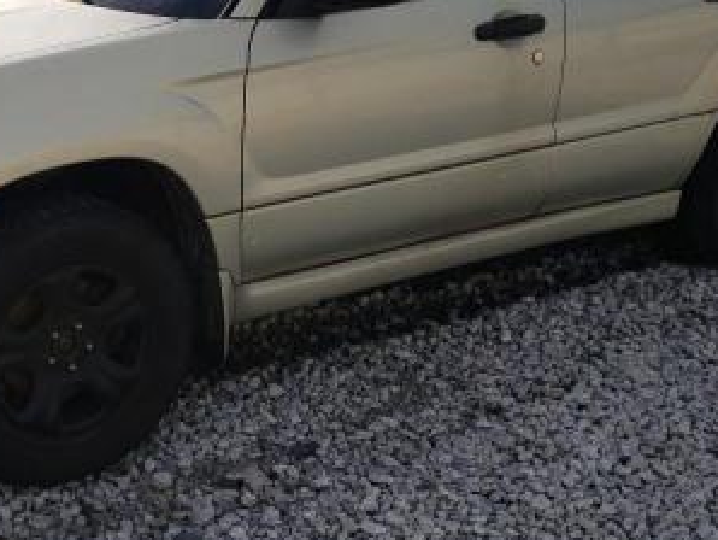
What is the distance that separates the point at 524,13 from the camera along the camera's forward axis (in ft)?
12.8

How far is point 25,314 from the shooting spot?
311 cm

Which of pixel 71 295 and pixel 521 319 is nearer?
pixel 71 295

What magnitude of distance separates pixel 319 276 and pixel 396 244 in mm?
293

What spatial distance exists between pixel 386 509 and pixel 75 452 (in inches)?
32.1

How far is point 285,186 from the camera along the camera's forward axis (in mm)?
3464

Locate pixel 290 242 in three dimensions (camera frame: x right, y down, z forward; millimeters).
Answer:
(-194, -78, 3536)

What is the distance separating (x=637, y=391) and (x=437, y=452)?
77cm

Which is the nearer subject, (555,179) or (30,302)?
(30,302)

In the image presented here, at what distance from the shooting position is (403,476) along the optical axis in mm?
3448

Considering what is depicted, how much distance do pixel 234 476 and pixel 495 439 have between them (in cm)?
77

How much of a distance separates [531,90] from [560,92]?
134 mm

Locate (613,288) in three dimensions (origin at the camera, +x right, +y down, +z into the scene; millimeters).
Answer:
(936, 62, 4830)

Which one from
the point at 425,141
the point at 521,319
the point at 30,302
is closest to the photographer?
the point at 30,302

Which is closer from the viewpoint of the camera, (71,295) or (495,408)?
(71,295)

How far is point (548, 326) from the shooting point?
175 inches

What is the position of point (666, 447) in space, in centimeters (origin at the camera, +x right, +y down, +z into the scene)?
(85, 49, 368)

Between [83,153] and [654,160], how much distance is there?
7.29ft

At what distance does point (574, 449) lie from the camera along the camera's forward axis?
11.9 feet

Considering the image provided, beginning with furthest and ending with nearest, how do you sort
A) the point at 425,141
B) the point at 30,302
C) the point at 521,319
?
the point at 521,319
the point at 425,141
the point at 30,302

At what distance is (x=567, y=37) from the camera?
402cm

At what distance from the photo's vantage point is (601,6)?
410 cm

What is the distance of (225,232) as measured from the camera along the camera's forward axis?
338 cm
